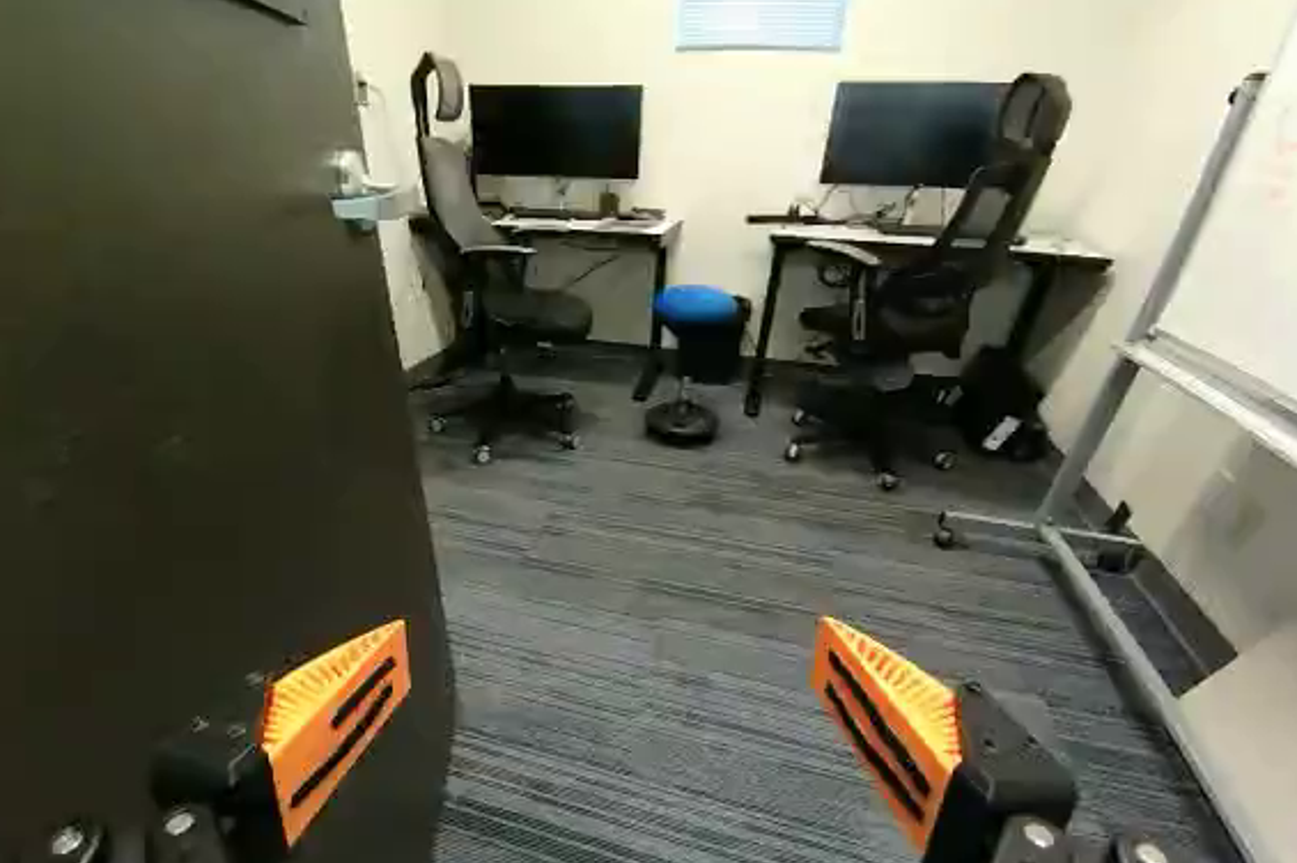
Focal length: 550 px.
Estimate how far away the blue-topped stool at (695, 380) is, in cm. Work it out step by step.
True size ≈ 60.1 cm
Edge pixels: (691, 443), (703, 287)
Size in the image = √((703 - 691)² + (443 - 287)²) = 156 px
Distance from the camera = focal length × true size / size in the image = 550 × 60.1 / 156 = 211.9 cm
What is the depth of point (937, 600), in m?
1.543
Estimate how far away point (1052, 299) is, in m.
2.379
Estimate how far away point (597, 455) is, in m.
2.242
